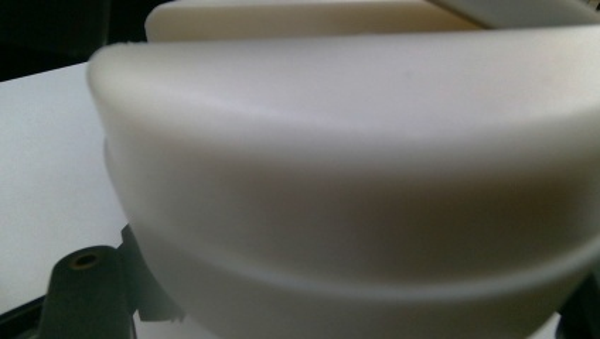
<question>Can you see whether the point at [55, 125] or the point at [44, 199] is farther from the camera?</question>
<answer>the point at [55, 125]</answer>
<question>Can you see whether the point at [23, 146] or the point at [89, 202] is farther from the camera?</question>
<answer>the point at [23, 146]</answer>
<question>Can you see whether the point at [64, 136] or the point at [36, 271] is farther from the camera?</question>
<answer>the point at [64, 136]</answer>
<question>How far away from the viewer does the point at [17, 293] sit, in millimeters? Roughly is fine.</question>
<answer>137 millimetres</answer>
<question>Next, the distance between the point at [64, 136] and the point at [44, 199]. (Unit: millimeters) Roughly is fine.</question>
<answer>77 millimetres</answer>
